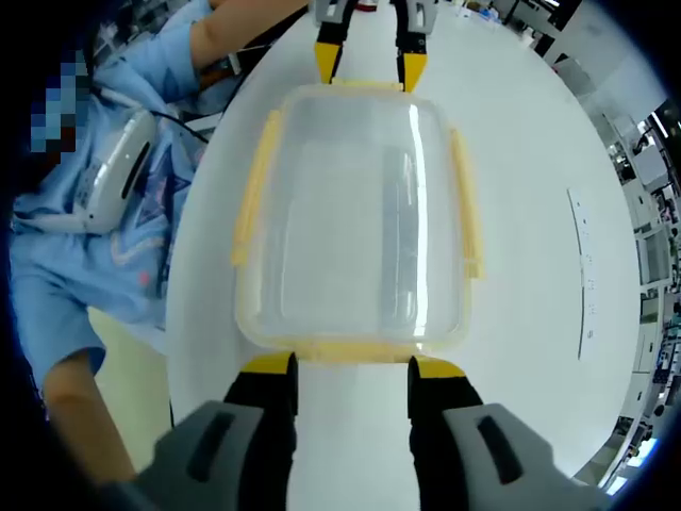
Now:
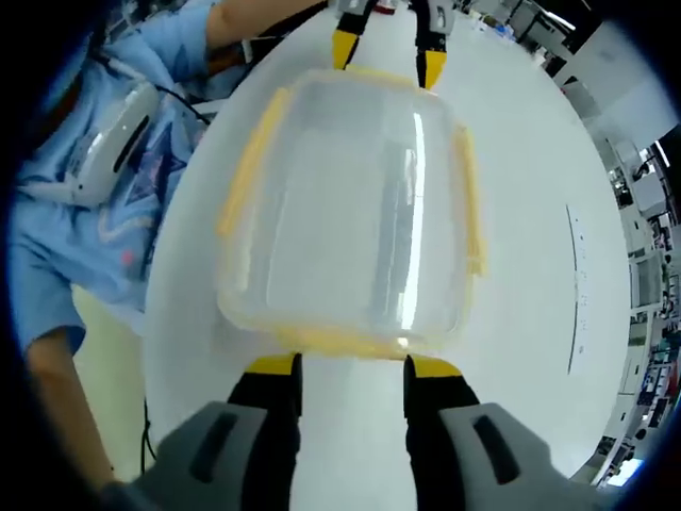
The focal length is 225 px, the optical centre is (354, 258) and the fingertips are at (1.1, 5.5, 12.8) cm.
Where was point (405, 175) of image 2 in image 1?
[404, 178]
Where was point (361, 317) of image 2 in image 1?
[369, 323]
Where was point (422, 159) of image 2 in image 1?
[421, 157]
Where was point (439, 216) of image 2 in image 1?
[440, 215]
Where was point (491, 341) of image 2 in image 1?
[495, 336]
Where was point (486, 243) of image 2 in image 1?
[482, 243]
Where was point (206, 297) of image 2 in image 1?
[224, 314]
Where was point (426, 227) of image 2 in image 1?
[430, 224]
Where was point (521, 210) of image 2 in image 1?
[521, 200]
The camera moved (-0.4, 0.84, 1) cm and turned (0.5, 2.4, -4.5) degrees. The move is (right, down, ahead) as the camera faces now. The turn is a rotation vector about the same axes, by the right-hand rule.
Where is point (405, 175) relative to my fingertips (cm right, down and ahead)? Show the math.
Match in image 1: (404, 178)
Lens distortion: too large to triangulate
Depth ≈ 21.0 cm
Right of the camera ≈ 5.2 cm
Down from the camera ≈ -8.3 cm
From the fingertips = (right, down, depth) − fingertips = (5.2, -8.3, 21.0) − (1.1, 5.5, 12.8) = (4.1, -13.8, 8.2) cm
Would the fingertips close on that exact spot? no
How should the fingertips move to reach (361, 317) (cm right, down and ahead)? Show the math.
Match in image 1: (369, 323)
Lens distortion: small
With the camera's turn undone = (369, 323) rotated by (-0.5, -2.4, 4.5) degrees = (354, 326)
Shift in y = 326 − 317 = 9 px, too small to triangulate
Depth ≈ 17.6 cm
Right of the camera ≈ 0.6 cm
Down from the camera ≈ 4.8 cm
From the fingertips = (right, down, depth) − fingertips = (0.6, 4.8, 17.6) − (1.1, 5.5, 12.8) = (-0.5, -0.7, 4.8) cm
Would the fingertips close on that exact spot? no
